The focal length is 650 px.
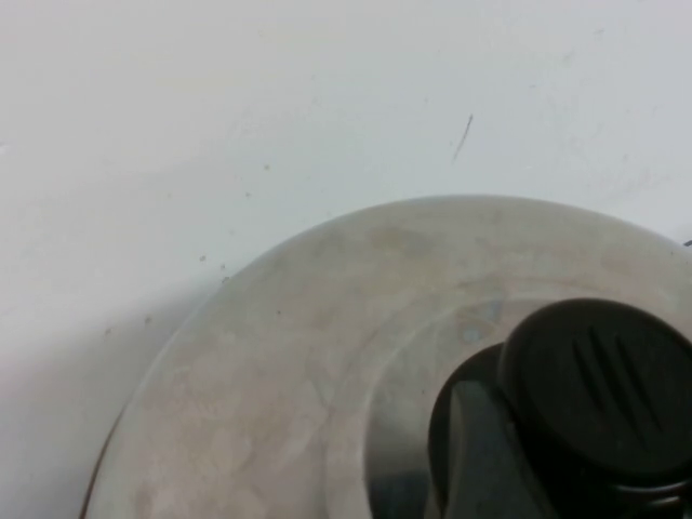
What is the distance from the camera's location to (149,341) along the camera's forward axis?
34.8 cm

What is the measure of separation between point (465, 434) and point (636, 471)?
2.3cm

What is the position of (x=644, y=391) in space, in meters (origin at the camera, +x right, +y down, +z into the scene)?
(0.045, 0.018, 0.099)

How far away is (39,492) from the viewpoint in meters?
0.36

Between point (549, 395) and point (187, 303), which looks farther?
point (187, 303)

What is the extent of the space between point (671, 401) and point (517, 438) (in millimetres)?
26

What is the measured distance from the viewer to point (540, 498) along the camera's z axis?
0.07 meters

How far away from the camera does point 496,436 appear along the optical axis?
0.294ft

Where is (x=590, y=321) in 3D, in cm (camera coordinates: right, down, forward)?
(4.1, 0.9, 10.8)

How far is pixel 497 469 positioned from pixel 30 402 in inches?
12.35

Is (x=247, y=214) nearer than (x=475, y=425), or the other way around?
(x=475, y=425)

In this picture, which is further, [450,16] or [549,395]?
[450,16]

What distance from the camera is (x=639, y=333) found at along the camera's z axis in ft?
0.35

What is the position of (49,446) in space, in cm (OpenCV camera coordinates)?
(-15.5, 9.4, 35.0)

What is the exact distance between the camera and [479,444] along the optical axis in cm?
8.7

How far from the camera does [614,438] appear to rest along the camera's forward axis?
9.3cm

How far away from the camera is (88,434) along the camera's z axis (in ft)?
1.18

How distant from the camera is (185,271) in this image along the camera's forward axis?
1.101ft

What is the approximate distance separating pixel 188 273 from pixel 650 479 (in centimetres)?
27.6
